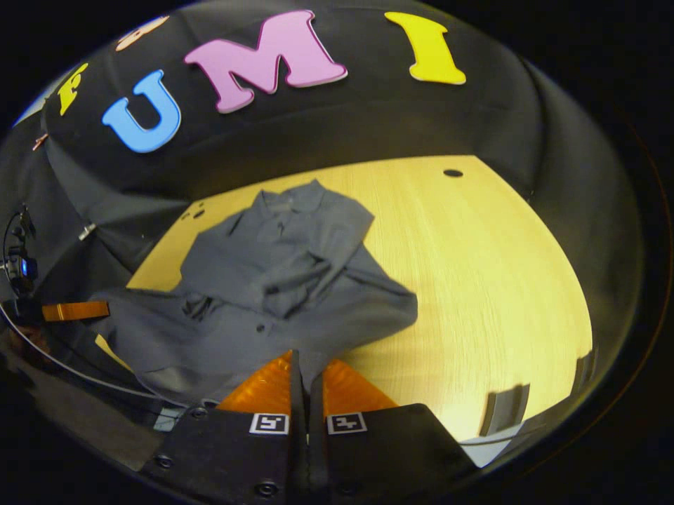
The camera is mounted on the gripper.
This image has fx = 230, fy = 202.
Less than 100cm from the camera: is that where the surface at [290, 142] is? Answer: yes
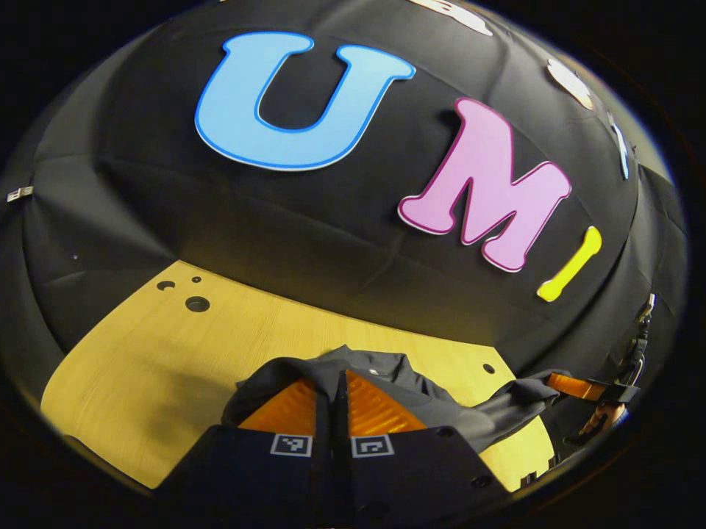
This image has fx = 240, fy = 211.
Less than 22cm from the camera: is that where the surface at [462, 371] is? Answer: no
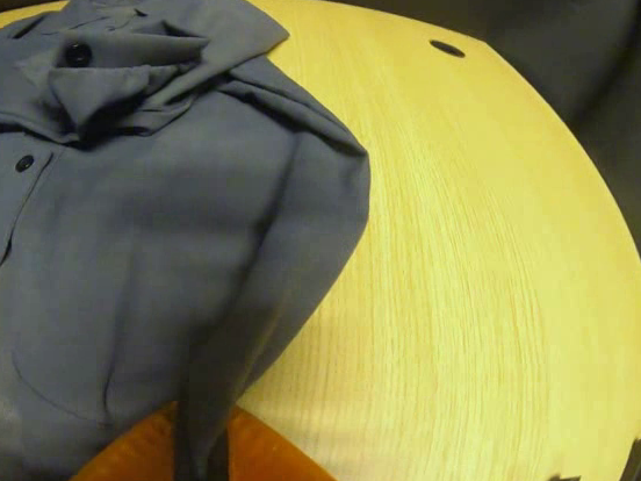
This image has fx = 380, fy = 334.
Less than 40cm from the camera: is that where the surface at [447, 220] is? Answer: yes
